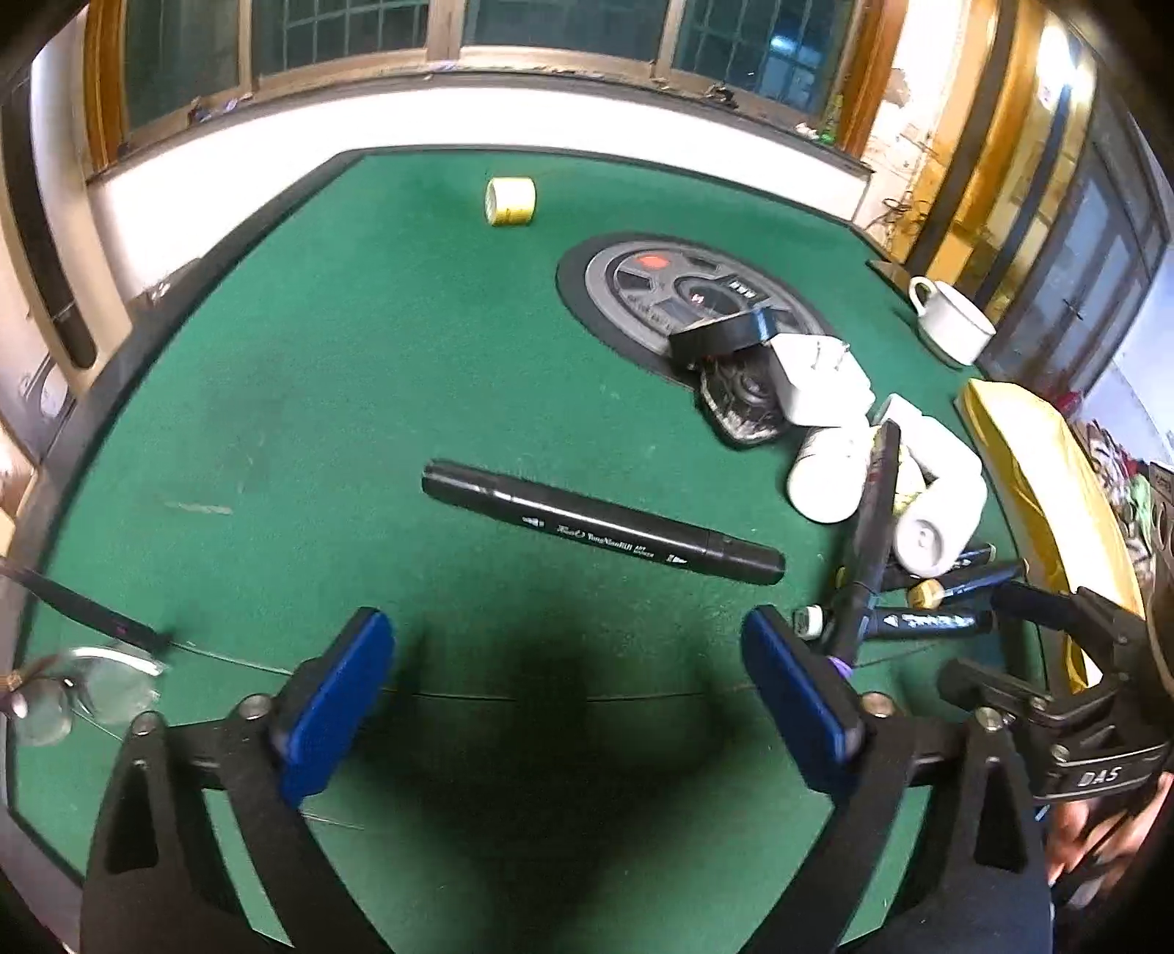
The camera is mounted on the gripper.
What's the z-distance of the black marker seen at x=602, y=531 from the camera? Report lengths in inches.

6.3 inches

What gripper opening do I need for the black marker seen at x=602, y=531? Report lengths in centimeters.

1.7 centimeters

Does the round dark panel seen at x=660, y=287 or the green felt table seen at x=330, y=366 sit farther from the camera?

the round dark panel

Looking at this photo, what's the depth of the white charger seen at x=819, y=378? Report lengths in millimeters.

172 millimeters

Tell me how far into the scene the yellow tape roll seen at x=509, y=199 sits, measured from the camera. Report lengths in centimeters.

30.7 centimeters

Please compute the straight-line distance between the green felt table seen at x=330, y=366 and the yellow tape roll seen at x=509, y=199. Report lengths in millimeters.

207 millimeters

